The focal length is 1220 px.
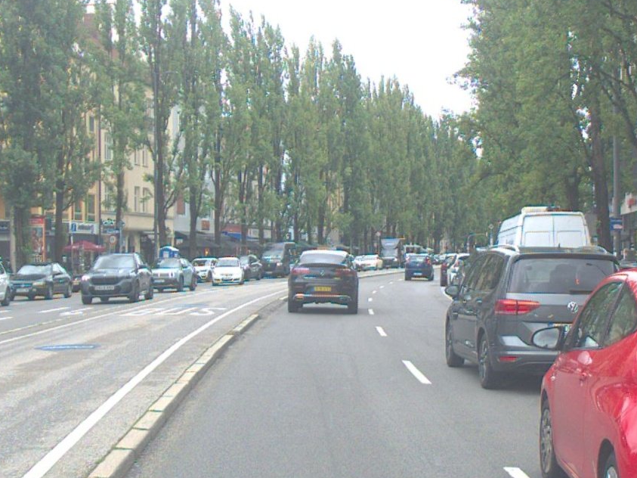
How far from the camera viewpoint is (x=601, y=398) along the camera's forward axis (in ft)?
21.5

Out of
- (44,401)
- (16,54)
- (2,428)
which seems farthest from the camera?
(16,54)

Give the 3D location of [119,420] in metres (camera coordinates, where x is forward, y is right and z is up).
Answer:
(10.18, -1.66, -1.45)

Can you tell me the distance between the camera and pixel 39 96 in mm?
67636

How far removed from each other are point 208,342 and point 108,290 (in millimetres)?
21708

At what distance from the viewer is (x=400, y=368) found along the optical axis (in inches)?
650

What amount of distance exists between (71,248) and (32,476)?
71404 millimetres

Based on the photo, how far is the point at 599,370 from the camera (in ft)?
22.2

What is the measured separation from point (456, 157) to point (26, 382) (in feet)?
219

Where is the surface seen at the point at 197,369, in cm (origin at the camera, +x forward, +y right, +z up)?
(1473, -146, -151)

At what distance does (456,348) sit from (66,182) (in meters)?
58.6

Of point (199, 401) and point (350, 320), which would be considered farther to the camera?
point (350, 320)

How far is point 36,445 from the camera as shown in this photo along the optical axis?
883 cm

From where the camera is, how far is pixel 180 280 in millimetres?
55600

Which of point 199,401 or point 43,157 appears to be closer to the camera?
point 199,401

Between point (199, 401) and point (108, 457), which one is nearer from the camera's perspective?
point (108, 457)

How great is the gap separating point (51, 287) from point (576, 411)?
137ft

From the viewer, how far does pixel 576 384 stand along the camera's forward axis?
7.53 metres

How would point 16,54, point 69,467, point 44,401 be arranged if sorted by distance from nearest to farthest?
point 69,467 < point 44,401 < point 16,54

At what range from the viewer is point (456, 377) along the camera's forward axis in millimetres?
15289

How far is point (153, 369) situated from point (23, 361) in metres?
2.09

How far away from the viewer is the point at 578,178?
53.5 m

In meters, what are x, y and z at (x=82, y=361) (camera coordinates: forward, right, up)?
(15.94, -3.08, -1.53)
